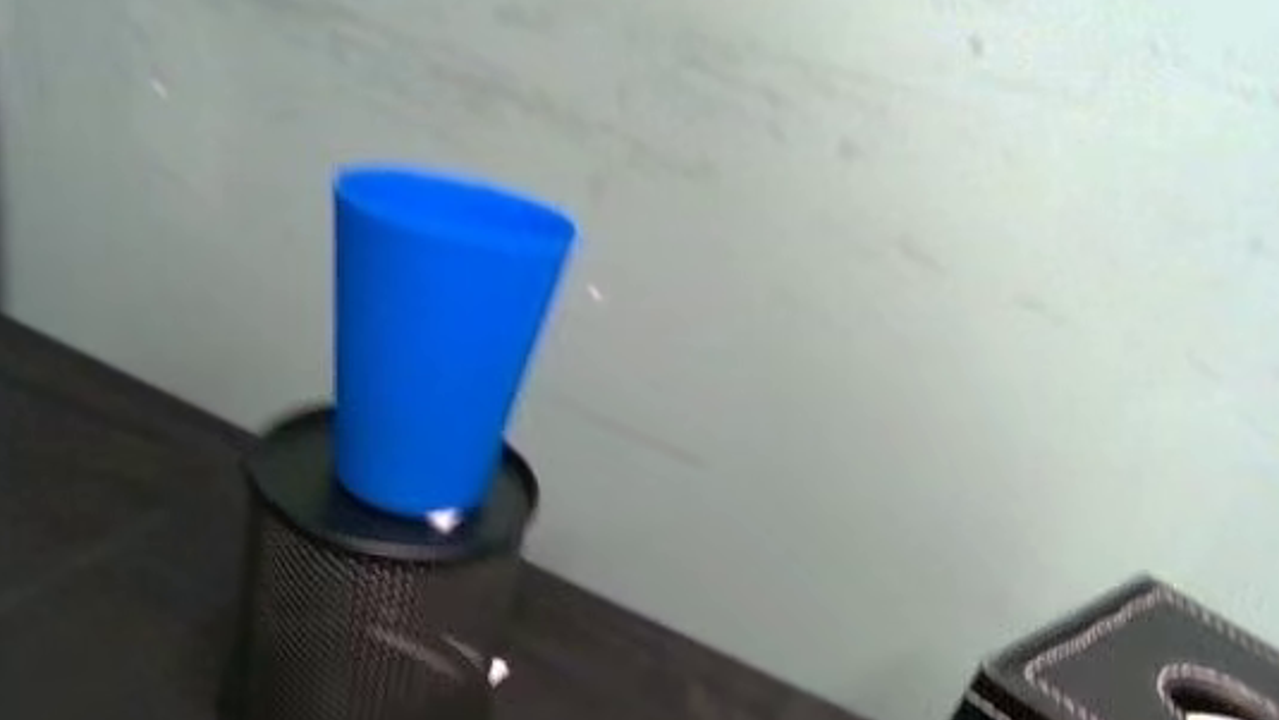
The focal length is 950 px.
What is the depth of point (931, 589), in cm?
61.7
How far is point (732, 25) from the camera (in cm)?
54.7
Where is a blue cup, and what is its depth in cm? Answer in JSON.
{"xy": [448, 264], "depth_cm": 21.6}
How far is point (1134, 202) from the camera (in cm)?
49.3
